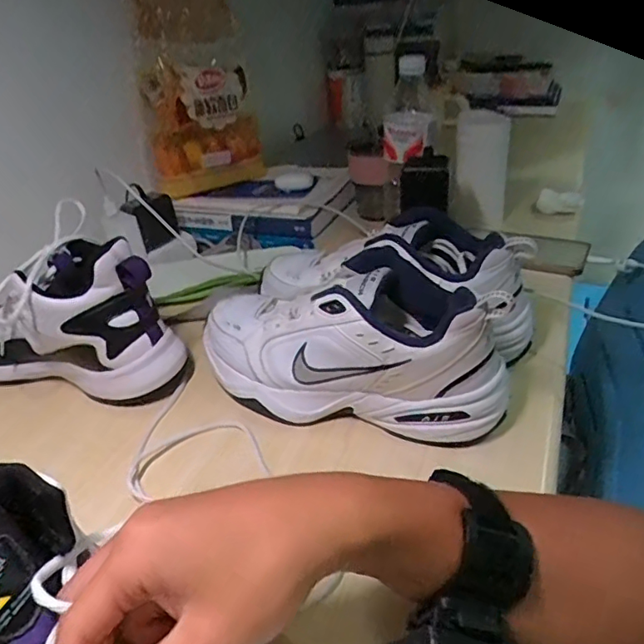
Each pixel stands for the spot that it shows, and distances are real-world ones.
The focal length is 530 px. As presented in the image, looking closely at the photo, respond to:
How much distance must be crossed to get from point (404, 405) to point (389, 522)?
0.585 ft

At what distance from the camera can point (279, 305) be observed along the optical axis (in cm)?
48.8

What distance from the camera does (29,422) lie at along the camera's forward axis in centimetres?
50.4

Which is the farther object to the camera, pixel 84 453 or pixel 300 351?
pixel 84 453

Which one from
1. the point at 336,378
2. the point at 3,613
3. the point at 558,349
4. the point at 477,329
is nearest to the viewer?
the point at 3,613

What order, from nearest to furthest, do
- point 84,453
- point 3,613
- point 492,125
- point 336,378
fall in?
point 3,613, point 336,378, point 84,453, point 492,125

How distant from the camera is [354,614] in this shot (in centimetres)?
30.7

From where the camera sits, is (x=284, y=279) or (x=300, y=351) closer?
(x=300, y=351)

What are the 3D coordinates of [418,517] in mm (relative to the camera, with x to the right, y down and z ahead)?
(44, 89, 243)

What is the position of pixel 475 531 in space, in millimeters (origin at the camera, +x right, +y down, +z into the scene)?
(71, 97, 248)

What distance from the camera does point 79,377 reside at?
0.496 meters

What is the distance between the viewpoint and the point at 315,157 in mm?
1433

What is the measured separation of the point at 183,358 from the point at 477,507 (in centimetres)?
32.0

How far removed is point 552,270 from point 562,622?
0.424m

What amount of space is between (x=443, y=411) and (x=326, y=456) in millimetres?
99

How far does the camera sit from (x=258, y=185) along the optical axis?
0.778 meters

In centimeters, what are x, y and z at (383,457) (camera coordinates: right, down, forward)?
(4.9, 10.9, 42.9)

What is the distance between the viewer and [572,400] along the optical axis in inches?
24.24

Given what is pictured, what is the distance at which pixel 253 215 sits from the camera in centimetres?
74.7

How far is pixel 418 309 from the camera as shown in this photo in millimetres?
447

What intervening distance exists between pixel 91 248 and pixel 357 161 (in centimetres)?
40.7

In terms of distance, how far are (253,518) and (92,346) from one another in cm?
29.5

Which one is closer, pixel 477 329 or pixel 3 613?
pixel 3 613
